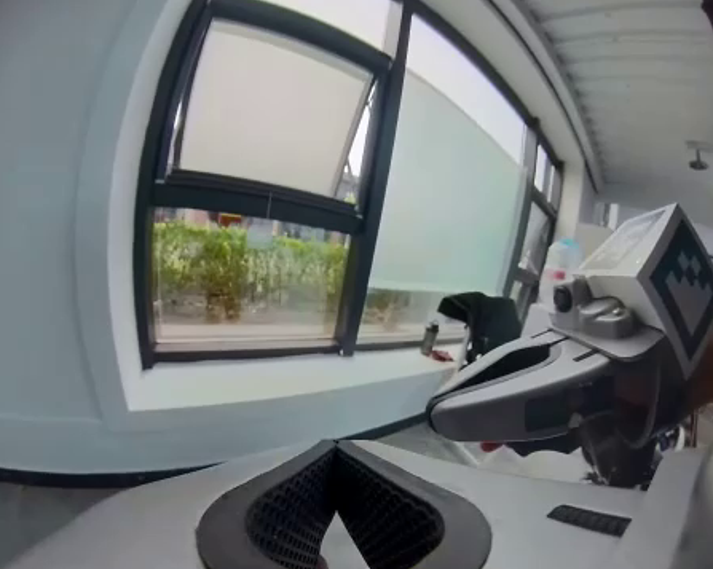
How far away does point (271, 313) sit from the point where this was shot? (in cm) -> The camera is 105.4 centimeters from point (271, 313).
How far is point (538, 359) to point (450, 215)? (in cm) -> About 151.9 centimeters apart.
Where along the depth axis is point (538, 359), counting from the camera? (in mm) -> Close to 147 millimeters.
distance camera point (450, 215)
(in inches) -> About 59.4 inches from the camera.
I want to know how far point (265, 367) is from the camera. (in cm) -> Maybe 91.1 centimeters.
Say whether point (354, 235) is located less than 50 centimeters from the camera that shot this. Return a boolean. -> False
